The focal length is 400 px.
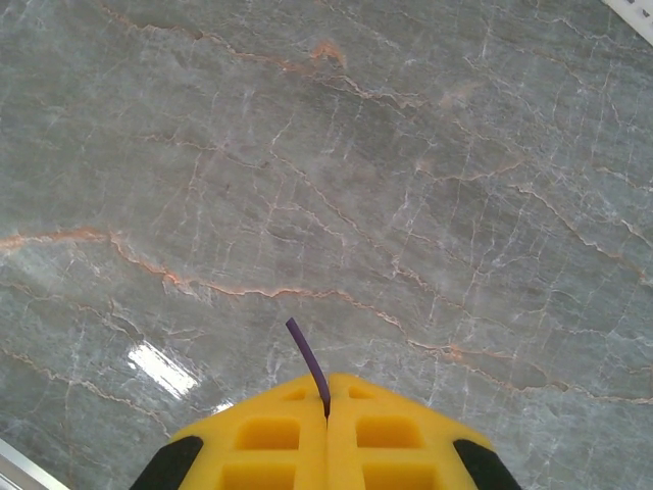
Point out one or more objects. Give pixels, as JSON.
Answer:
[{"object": "short purple strand", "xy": [306, 355]}]

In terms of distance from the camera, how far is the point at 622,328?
0.229 m

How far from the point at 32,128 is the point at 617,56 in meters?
0.326

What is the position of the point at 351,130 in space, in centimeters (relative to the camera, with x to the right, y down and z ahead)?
(1.6, -6.3, 21.9)

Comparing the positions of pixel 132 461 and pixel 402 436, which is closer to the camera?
pixel 402 436

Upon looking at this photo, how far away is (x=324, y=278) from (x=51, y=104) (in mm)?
172

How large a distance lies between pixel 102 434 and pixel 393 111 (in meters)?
0.235

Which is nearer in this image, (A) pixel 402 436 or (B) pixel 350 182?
(A) pixel 402 436

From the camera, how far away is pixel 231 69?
0.215 m

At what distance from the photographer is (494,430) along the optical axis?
22.5 centimetres

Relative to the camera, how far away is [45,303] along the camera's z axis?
0.210 m

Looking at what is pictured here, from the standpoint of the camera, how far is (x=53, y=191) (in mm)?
210

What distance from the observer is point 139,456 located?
0.701 feet

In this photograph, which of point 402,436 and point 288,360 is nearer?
point 402,436

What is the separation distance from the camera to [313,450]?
0.201ft

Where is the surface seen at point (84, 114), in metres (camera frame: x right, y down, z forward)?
(-0.126, -0.070, 0.211)

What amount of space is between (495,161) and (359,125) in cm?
7.9

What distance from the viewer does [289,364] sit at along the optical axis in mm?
218
